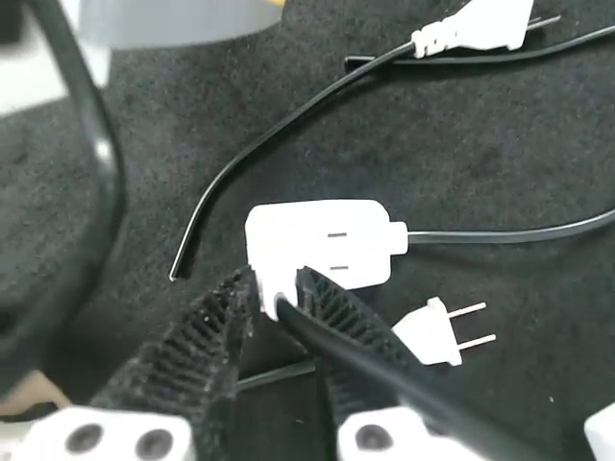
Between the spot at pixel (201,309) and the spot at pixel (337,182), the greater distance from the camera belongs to the spot at pixel (337,182).
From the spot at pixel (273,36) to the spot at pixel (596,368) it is 17.7 cm.
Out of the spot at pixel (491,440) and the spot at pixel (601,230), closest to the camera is the spot at pixel (491,440).
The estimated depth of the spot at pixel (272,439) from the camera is 17.2 cm.
